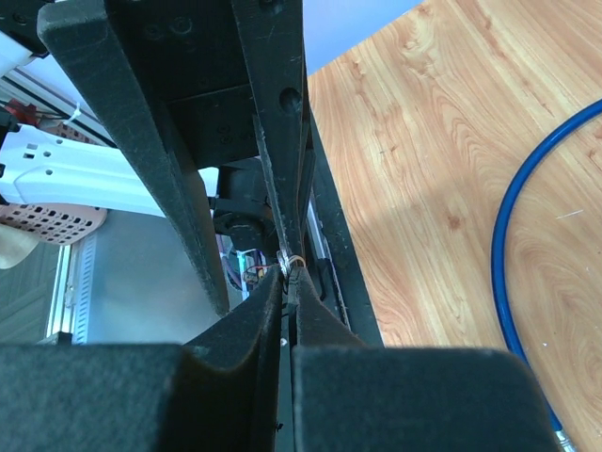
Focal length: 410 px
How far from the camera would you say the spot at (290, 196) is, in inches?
6.2 inches.

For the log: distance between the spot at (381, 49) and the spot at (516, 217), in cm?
33.0 centimetres.

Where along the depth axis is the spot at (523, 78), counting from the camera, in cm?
45.1 centimetres.

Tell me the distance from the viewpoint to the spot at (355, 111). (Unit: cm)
57.0 centimetres.

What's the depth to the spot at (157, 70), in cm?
14.5 centimetres.

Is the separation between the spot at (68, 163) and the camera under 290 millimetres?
Nope.

